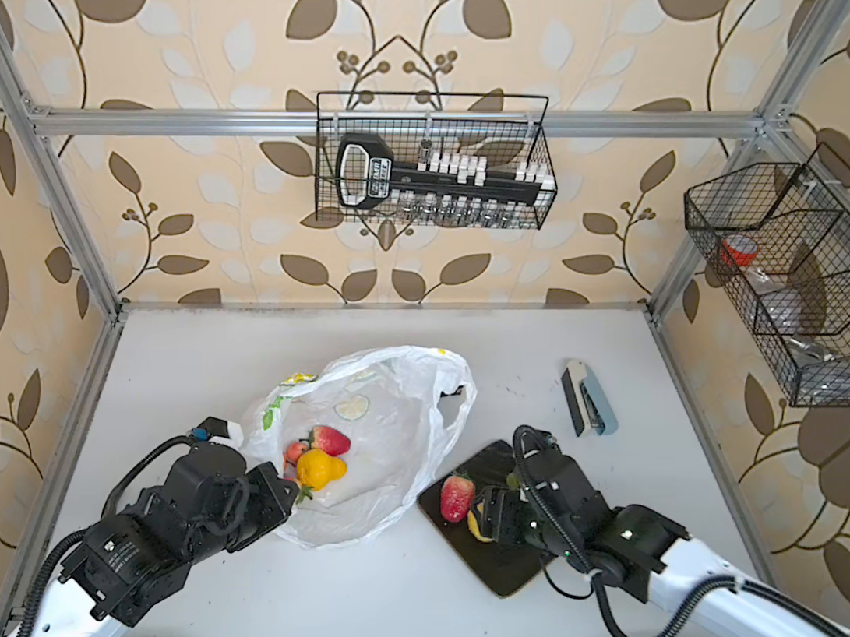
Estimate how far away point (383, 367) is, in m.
0.840
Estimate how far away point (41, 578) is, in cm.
47.3
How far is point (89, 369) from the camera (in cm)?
119.4
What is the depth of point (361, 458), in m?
1.001
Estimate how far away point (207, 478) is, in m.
0.511
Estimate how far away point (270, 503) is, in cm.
62.0
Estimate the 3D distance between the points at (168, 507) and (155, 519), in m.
0.021
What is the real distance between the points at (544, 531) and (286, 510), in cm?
29.8
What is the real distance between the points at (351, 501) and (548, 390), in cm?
44.9
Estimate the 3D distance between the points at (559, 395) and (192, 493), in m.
0.794
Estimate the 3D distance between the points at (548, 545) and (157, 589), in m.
0.426
